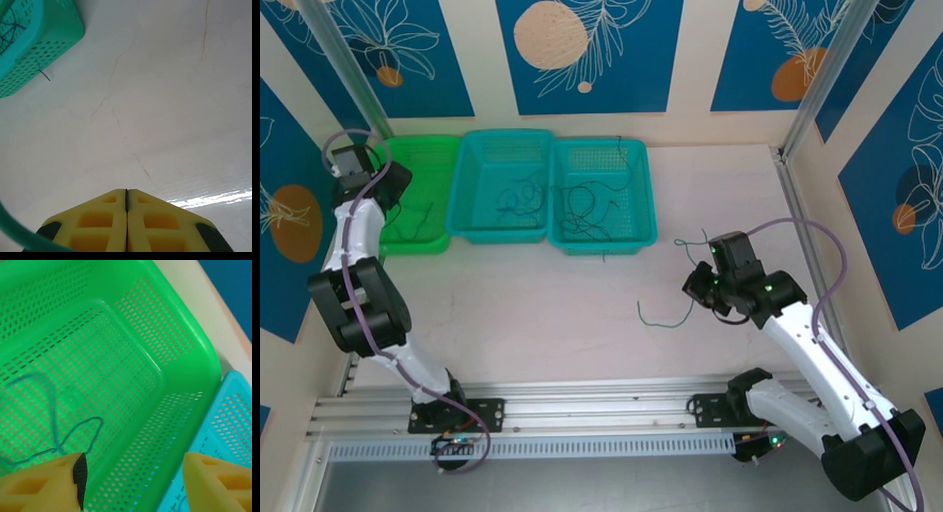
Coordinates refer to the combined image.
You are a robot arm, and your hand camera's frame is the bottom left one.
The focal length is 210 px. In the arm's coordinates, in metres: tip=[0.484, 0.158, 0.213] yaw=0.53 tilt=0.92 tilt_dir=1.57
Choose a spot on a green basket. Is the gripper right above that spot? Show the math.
Green basket: pixel (193, 360)
Spot straight below the gripper: (46, 456)
Offset right in the picture ≈ 0.190 m
Offset up in the picture ≈ 0.142 m
Picture right, in the arm's axes = (cos(yaw), sin(yaw)) = (cos(0.53), sin(0.53)) = (0.863, 0.506)
Picture up, in the arm's axes = (-sin(yaw), cos(yaw)) = (-0.506, 0.863)
Move = offset right × picture right + offset up × picture up = 0.190 × (0.863, 0.506) + 0.142 × (-0.506, 0.863) = (0.092, 0.219) m
Goal = tip + move = (0.484, 0.158) + (0.092, 0.219) = (0.576, 0.377) m
Distance to move = √(0.092² + 0.219²) = 0.238 m
Lined up (within 0.02 m)? 0.238 ≥ 0.02, so no
